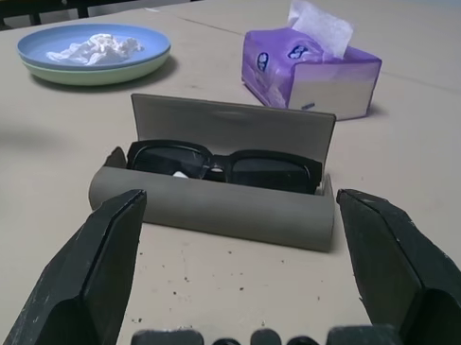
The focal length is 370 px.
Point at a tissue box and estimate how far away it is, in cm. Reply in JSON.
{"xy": [279, 73], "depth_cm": 34.7}
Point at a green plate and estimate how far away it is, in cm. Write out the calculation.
Location: (128, 73)
Opposite edges: (33, 75), (160, 66)
Apparent size = sqrt((160 - 33)^2 + (75 - 66)^2) = 127 px
Physical size: about 14.8 cm
Distance = focal length * physical size / apparent size = 370 * 14.8 / 127 = 43.1 cm
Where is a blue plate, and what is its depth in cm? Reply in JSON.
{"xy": [35, 44], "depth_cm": 48.6}
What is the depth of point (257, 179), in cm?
24.8
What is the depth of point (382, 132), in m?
0.357
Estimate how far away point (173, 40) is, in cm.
61.5
